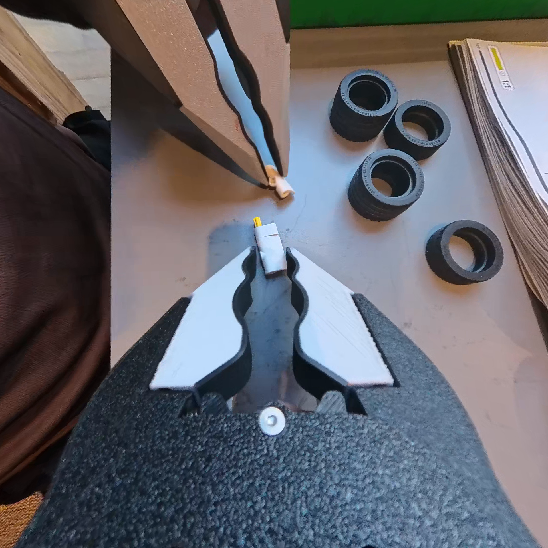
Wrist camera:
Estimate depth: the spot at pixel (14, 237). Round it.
The depth is 0.14 meters.
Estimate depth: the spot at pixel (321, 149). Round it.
The depth is 0.18 meters.
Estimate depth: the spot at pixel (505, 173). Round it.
The depth is 0.17 meters.
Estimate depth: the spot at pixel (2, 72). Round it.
The depth is 0.47 meters.
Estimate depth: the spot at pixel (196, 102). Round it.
The depth is 0.12 meters.
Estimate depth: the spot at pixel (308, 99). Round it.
The depth is 0.19 meters.
